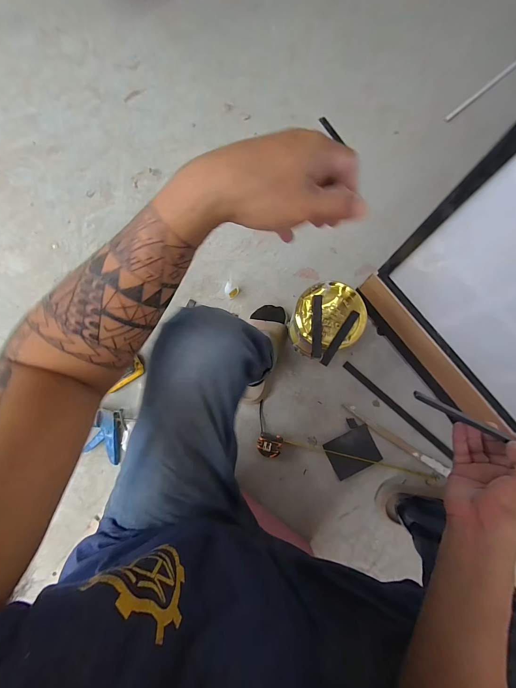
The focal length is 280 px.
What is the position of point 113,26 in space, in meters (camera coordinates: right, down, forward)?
(-0.554, -1.212, 1.078)

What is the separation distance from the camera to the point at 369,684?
0.31m

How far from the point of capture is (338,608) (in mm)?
360

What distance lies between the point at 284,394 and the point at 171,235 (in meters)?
0.66

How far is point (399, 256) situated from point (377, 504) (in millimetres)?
638

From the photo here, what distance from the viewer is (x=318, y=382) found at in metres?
0.80

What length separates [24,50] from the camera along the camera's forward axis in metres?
1.06

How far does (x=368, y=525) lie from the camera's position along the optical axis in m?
0.74

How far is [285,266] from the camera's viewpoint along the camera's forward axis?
0.87m

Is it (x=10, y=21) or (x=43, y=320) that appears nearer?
(x=43, y=320)

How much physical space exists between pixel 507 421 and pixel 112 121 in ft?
4.75

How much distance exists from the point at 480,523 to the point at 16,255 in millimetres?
1275

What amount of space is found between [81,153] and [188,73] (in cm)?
47.6

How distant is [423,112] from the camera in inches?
35.47

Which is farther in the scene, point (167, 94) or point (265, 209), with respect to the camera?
point (167, 94)

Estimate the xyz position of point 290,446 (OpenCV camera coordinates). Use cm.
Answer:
(9.2, 29.1, 76.7)

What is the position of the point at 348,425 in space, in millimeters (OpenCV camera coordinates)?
(260, 236, 784)

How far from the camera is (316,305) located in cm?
63.7

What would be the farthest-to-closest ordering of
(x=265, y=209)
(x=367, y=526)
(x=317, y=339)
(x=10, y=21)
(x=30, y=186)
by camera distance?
(x=10, y=21), (x=30, y=186), (x=367, y=526), (x=317, y=339), (x=265, y=209)

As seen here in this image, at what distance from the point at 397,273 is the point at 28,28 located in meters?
1.66

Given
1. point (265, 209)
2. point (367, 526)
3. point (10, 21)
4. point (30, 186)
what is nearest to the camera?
point (265, 209)

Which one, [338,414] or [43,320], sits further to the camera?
[338,414]

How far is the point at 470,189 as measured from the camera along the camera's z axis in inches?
14.60
